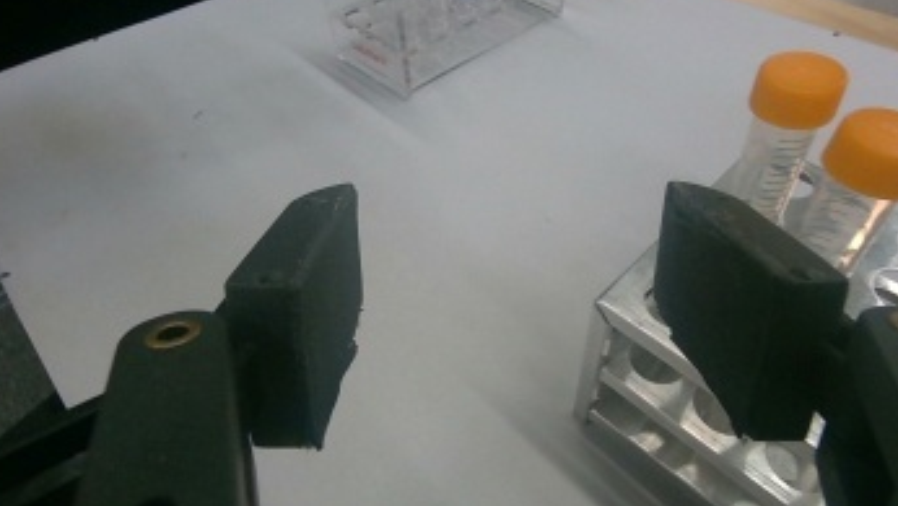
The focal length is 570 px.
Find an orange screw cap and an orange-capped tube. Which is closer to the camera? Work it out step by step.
Orange screw cap: pixel (800, 84), depth ≈ 13.9 cm
Orange-capped tube: pixel (883, 154), depth ≈ 11.8 cm
Depths: 11.8 < 13.9
Closer to the camera: orange-capped tube
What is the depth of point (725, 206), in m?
0.094
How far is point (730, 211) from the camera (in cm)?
9.2
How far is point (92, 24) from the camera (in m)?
0.536
